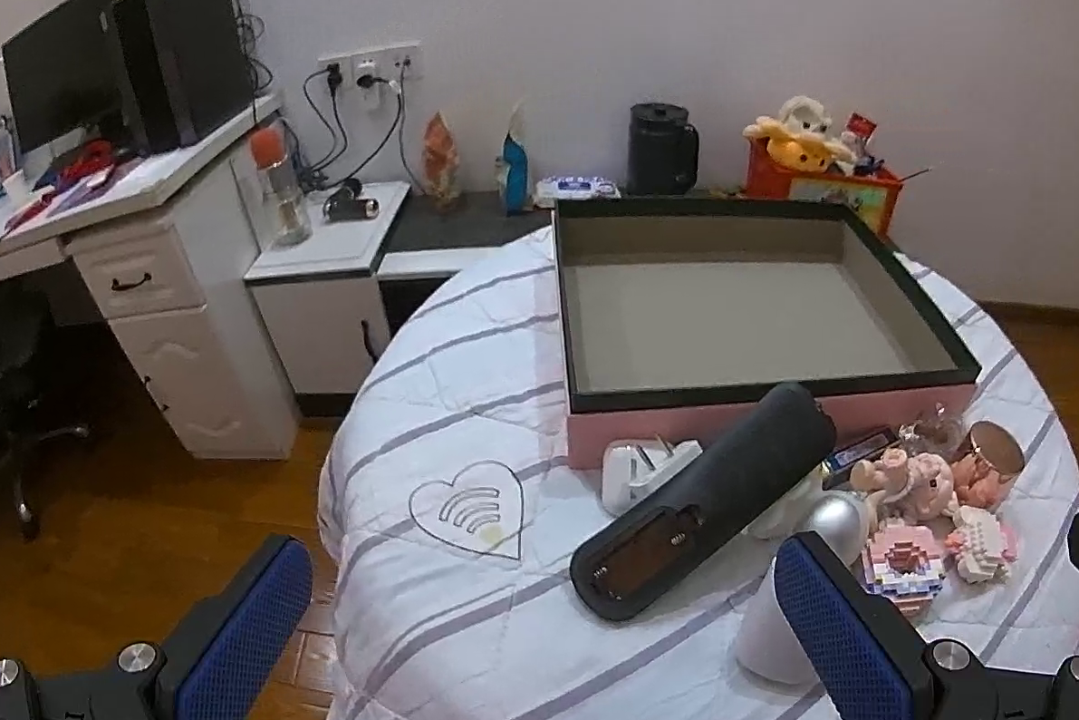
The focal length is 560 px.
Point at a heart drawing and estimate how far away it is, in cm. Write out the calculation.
Pixel: (473, 514)
Edge pixels: (408, 503), (522, 512)
Span in the image = sqrt((522 - 408)^2 + (512 - 503)^2) = 114 px
True span ≈ 6.5 cm
Depth = focal length * true span / span in the image = 560 * 6.5 / 114 = 31.9 cm
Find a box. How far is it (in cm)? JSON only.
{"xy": [695, 306], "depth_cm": 42.9}
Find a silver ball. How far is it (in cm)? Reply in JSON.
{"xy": [841, 518], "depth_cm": 24.3}
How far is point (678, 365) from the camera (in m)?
0.379
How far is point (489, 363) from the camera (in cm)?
39.1
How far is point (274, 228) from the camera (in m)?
1.098
